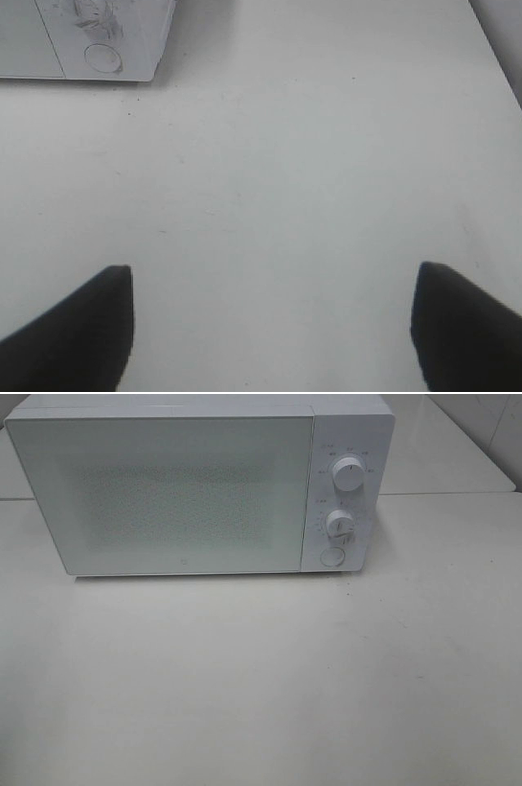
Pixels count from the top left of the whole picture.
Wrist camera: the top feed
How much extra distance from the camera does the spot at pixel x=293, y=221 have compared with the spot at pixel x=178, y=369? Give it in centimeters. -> roughly 7.5 cm
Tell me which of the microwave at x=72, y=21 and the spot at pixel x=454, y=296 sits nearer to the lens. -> the spot at pixel x=454, y=296
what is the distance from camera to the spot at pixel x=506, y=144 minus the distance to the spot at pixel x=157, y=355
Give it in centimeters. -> roughly 12.8 cm
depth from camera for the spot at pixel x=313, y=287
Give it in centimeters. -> roughly 37.9 cm
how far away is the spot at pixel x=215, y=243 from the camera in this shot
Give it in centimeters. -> roughly 40.5 cm
